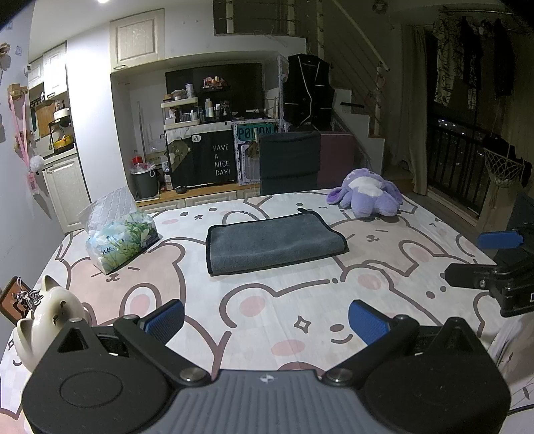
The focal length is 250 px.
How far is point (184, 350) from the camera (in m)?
0.343
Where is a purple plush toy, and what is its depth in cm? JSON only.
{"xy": [364, 190], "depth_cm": 67.1}
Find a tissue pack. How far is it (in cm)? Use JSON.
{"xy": [123, 238], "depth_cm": 50.2}
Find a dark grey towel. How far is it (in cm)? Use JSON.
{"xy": [247, 246], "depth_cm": 54.9}
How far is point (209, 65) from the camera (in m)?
1.936
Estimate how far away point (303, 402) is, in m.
0.050
